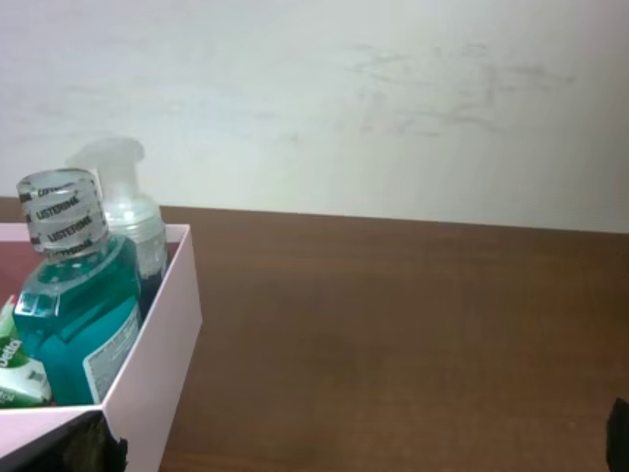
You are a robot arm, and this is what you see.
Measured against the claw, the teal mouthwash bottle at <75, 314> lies left.
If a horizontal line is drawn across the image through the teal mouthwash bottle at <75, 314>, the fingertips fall below it.
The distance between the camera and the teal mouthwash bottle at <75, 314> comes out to 9 inches.
